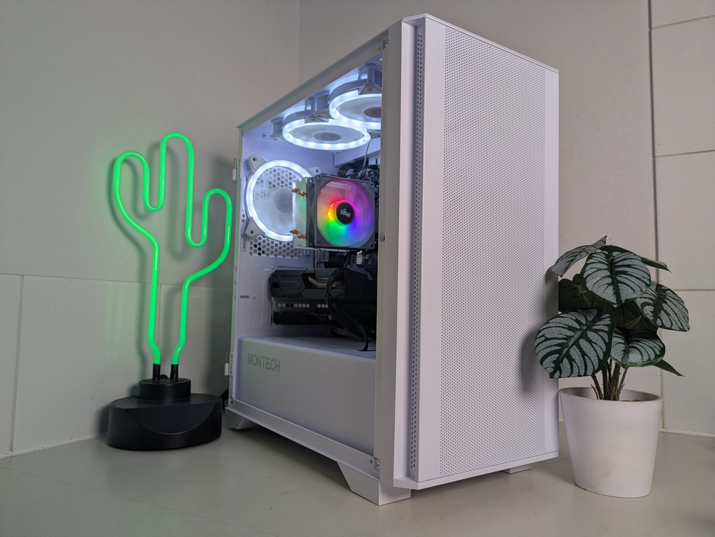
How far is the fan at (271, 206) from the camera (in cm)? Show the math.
Endpoints: (279, 159), (268, 256)
Real span ≈ 14.7 cm
Apparent span = √((279 - 268)² + (256 - 159)²) = 98 px
Focal length ≈ 520 px
Distance = focal length · real span / apparent span = 520 · 14.7 / 98 = 78.0 cm
